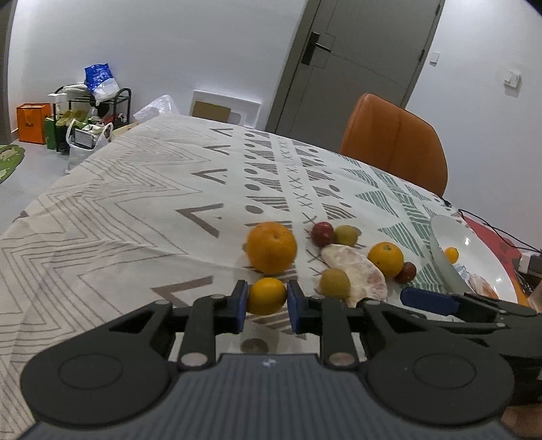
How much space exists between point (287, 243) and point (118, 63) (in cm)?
189.5

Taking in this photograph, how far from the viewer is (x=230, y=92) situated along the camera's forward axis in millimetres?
1469

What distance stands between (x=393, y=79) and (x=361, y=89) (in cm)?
26.4

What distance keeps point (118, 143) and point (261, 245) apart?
27.6 cm

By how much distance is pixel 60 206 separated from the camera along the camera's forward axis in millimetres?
183

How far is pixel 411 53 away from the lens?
1.225 m

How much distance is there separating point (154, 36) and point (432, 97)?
1.839 meters

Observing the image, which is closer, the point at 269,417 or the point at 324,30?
the point at 269,417

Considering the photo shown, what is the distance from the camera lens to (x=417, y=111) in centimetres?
134.7

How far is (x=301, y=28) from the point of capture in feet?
3.923

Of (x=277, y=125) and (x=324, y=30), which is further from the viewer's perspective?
(x=277, y=125)

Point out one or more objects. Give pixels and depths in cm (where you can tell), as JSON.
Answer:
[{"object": "red mat", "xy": [491, 237]}, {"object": "small yellow citrus fruit", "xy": [267, 295], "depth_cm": 13.1}, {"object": "orange chair", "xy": [393, 149], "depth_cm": 76.1}]

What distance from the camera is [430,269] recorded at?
278 mm

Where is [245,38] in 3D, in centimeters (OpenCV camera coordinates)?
(-14.5, -116.5, 124.5)

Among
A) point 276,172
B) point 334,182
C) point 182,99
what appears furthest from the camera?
point 182,99

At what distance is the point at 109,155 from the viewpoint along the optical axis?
273 millimetres

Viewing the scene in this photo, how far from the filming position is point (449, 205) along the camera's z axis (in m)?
0.492

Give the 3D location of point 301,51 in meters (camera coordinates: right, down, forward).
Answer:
(0.208, -1.096, 1.294)
